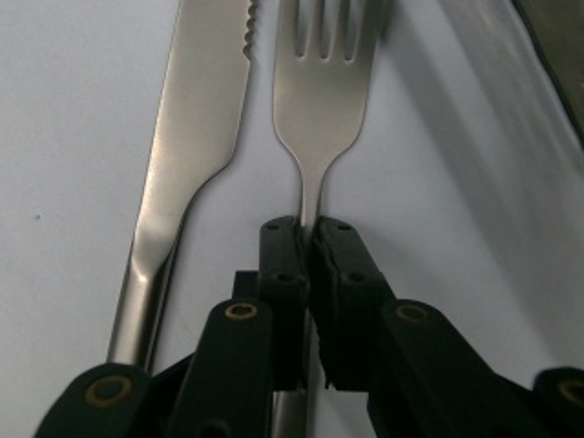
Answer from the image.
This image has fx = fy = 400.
is pixel (469, 72) closer than 20 cm to the camera
yes
Given pixel (99, 345) and pixel (143, 382), return the one farther from the camera.
pixel (99, 345)
Estimate, in the real 3D scene, the distance from pixel (453, 46) to pixel (431, 407). I need it in cm.
8.5 cm
Tell me which of pixel (431, 407) and pixel (453, 46) is more distant from the lens.
pixel (453, 46)
Camera-to-pixel (278, 48) range? I need it in cm.
9.8 cm
What depth does the camera see pixel (497, 148) at? I need it in cm.
10.4 cm
For the log: distance between pixel (469, 72) and pixel (143, 382)? I need it in cm.
9.9 cm
